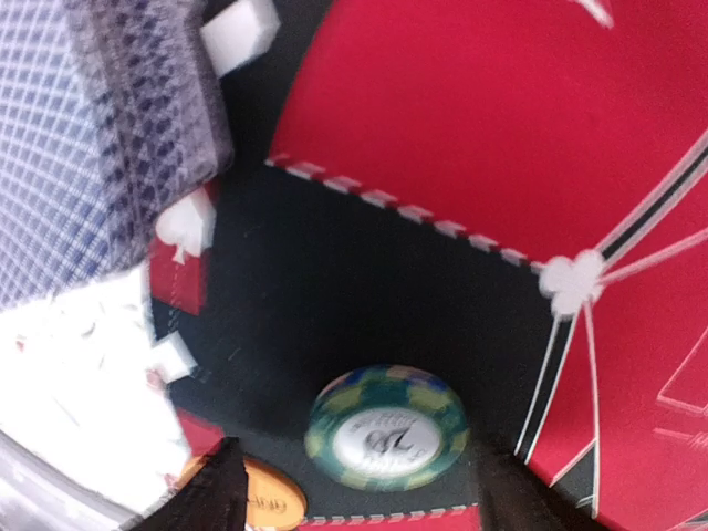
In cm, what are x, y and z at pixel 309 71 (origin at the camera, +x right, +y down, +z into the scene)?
(-0.9, -3.5, 6.3)

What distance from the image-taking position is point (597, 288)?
74 millimetres

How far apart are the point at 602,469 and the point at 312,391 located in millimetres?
108

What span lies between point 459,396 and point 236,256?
6.4 cm

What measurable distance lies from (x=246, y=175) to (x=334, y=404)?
0.176 ft

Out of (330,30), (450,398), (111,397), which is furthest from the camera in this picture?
(111,397)

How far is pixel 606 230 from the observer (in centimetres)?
6.9

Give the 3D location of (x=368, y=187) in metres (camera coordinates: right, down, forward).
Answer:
(0.002, -0.014, 0.071)

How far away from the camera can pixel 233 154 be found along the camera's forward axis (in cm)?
7.0

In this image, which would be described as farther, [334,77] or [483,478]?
[483,478]

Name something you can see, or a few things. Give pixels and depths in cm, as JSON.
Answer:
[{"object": "green chip", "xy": [386, 429], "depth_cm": 8.3}, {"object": "orange button", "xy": [260, 499], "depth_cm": 11.3}]

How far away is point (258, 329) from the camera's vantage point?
86 millimetres

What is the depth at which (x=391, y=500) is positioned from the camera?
112 mm

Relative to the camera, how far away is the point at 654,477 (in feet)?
0.34

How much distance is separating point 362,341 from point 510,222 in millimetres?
42

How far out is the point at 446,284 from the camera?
77 millimetres

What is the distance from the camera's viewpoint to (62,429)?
0.419 ft
